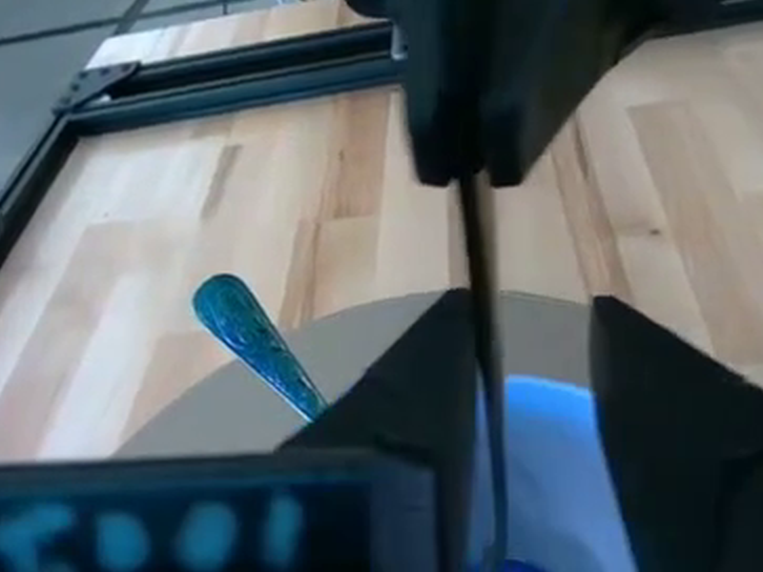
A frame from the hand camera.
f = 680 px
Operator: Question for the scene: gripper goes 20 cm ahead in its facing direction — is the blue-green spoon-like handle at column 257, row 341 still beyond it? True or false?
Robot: false
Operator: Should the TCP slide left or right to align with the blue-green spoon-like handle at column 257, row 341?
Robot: left
